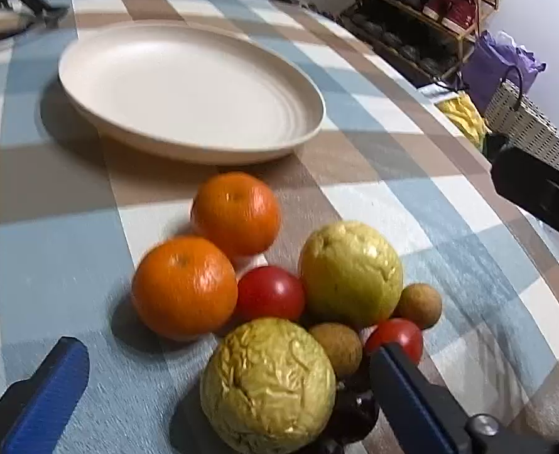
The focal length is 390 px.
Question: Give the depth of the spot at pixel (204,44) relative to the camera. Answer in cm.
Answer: about 37.0cm

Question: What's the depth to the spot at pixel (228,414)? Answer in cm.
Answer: about 12.7cm

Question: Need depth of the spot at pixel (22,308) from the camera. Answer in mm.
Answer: about 154mm

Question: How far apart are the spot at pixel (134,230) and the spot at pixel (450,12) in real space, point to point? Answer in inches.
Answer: about 73.4in

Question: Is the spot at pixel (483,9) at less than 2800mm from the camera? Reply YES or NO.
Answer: YES

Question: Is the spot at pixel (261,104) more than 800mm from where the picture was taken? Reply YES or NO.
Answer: NO

